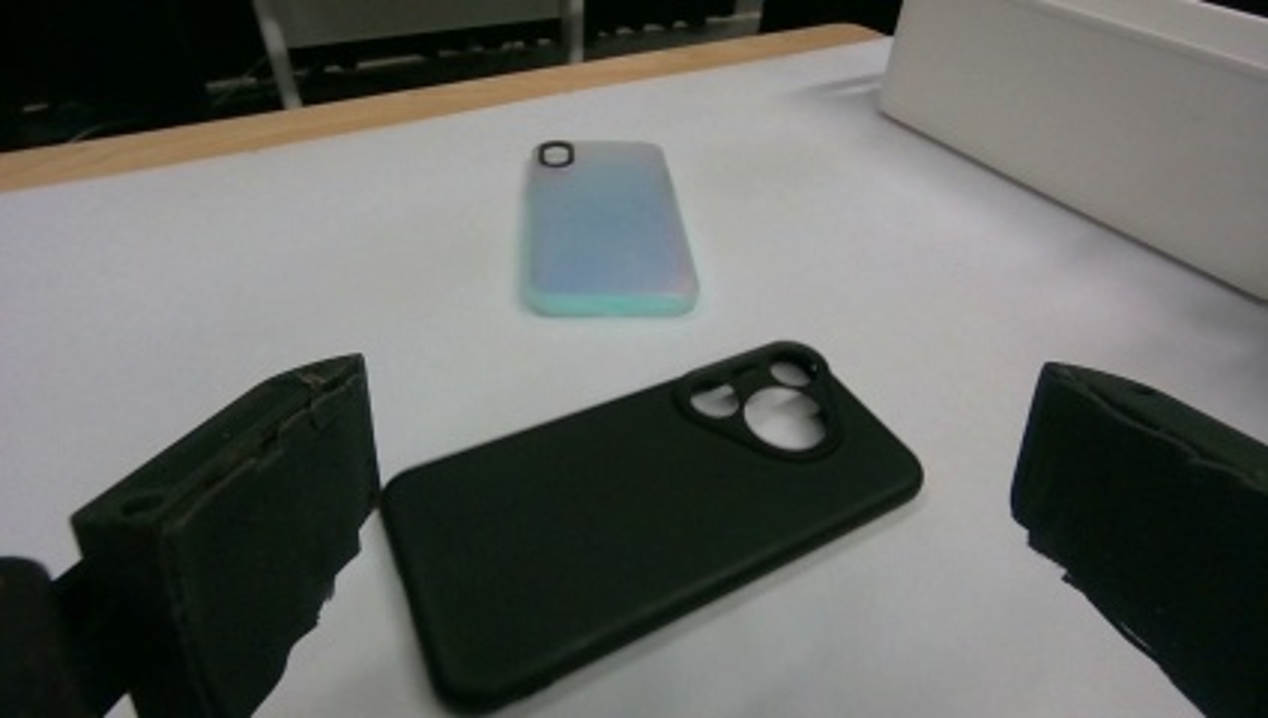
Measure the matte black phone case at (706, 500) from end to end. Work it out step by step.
Real size ≈ 16.1 cm
Edges: (412, 602), (892, 436)
Apparent size = sqrt((892 - 412)^2 + (602 - 436)^2) = 508 px
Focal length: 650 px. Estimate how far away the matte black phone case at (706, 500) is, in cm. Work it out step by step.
Distance from the camera = focal length * real size / apparent size = 650 * 16.1 / 508 = 20.6 cm
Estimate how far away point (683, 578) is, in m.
0.182
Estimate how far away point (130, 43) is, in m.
1.370
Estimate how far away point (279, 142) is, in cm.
40.9
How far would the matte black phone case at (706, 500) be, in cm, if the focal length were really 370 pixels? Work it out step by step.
Distance from the camera = focal length * real size / apparent size = 370 * 16.1 / 508 = 11.7 cm
